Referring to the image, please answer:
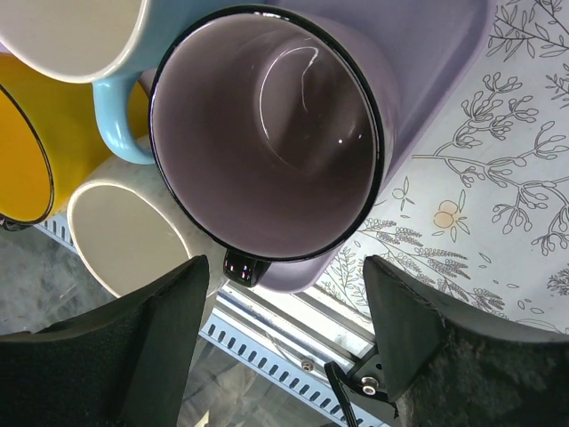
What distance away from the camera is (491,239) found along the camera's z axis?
19.3 centimetres

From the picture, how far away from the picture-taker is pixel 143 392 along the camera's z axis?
81mm

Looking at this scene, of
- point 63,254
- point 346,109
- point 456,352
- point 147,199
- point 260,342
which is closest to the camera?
point 456,352

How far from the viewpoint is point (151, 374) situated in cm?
8.6

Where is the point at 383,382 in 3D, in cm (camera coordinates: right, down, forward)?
(7.4, 12.7, 26.6)

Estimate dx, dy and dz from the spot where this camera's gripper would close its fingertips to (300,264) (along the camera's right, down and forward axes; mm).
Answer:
(9, 15, 97)

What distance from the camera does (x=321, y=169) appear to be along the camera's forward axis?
19.2 cm

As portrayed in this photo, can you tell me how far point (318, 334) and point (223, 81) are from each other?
0.20 meters

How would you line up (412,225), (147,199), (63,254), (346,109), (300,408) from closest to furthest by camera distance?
(147,199) → (346,109) → (412,225) → (300,408) → (63,254)

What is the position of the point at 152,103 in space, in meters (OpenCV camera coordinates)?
(-0.049, -0.041, 0.125)

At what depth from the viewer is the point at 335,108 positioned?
17.9 cm

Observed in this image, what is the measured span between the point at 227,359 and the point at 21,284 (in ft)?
0.92

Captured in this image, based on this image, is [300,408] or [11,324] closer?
[300,408]

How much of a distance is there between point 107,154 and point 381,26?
0.16 m

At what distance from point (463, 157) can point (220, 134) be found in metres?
0.12

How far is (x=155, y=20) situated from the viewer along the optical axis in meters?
0.10

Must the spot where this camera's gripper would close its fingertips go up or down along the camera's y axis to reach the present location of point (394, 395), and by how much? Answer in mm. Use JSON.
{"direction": "down", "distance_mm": 36}

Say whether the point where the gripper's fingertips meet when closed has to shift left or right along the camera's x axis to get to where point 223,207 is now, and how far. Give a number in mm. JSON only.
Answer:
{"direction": "left", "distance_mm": 28}

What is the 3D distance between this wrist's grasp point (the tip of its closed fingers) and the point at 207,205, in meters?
0.04

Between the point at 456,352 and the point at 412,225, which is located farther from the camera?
the point at 412,225

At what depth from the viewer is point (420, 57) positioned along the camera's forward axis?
0.16 metres

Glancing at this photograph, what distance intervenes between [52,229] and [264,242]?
299 mm

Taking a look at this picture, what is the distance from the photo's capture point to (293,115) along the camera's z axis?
0.613 feet

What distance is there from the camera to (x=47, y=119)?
0.539 ft

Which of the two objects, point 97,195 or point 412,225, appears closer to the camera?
point 97,195

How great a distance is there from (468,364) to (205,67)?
0.417ft

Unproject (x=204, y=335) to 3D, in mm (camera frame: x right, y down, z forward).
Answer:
(-80, 113, 331)
